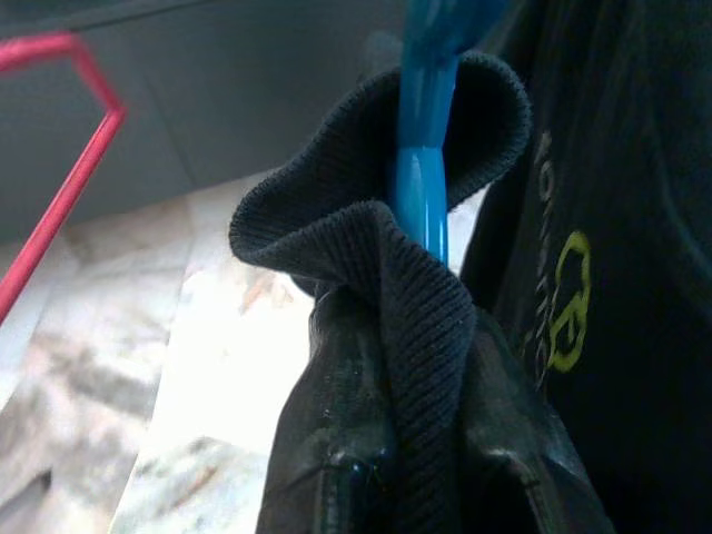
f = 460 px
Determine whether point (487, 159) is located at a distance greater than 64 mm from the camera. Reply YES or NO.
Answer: YES
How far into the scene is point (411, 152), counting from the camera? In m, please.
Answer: 0.079 m
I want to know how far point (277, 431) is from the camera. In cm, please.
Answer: 6.4 cm
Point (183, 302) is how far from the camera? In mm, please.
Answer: 942 mm
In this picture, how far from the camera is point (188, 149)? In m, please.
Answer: 0.771 m
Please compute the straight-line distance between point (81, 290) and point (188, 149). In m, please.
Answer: 0.451 m
